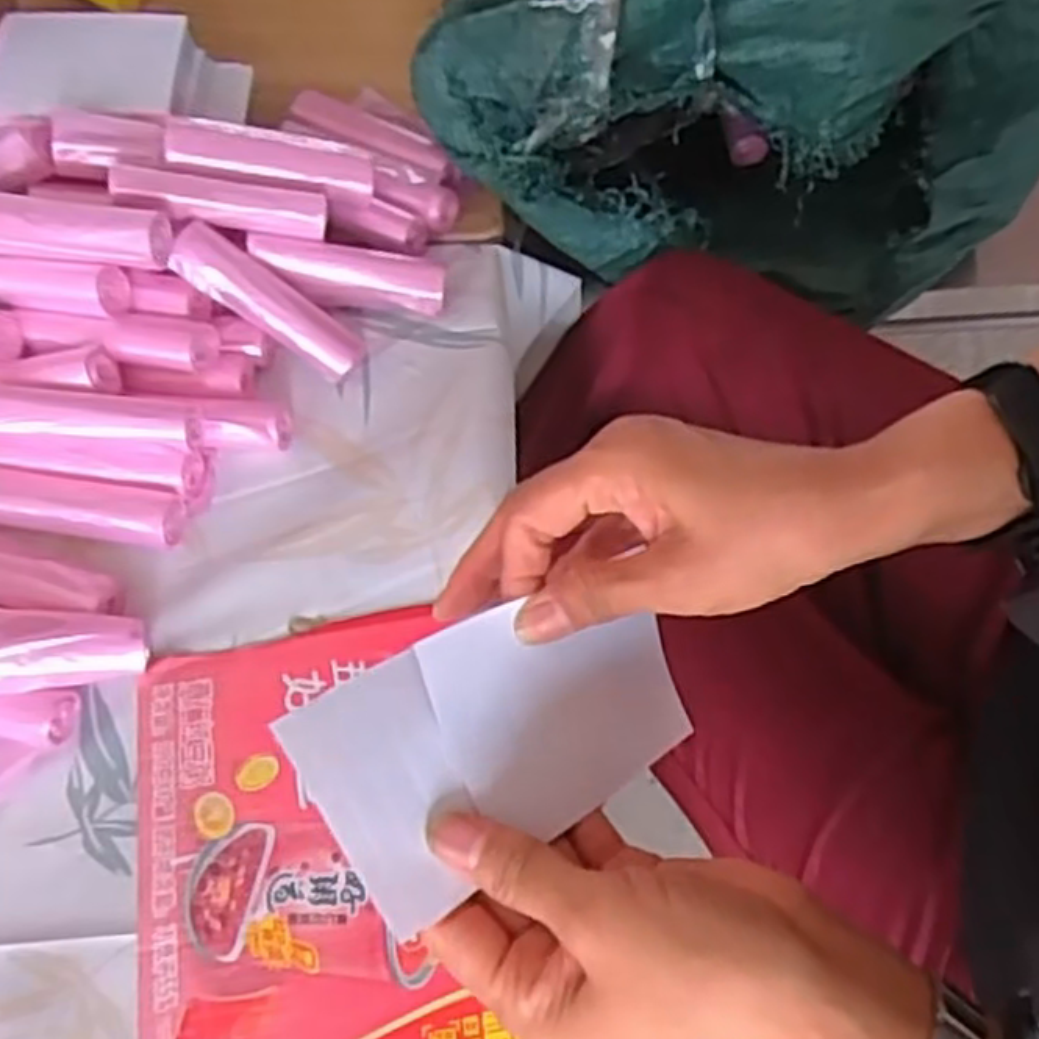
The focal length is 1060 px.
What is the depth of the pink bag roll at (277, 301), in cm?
62.0
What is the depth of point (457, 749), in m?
0.365
